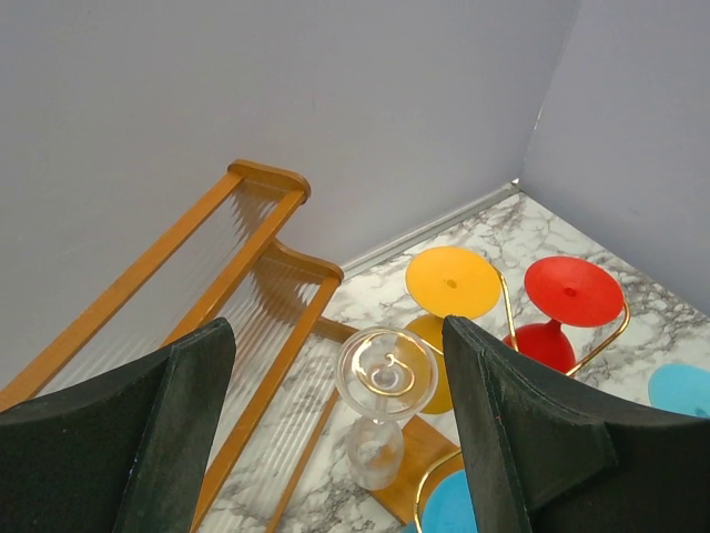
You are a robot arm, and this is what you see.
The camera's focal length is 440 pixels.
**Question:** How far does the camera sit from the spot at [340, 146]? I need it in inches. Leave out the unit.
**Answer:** 25.7

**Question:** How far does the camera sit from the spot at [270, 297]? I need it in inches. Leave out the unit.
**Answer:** 27.2

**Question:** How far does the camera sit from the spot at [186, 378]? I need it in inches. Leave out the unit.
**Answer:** 4.2

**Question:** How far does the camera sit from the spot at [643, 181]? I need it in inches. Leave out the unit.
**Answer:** 31.3

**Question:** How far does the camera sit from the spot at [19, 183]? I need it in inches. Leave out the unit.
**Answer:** 17.0

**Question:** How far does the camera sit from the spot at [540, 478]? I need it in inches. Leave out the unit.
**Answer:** 2.9

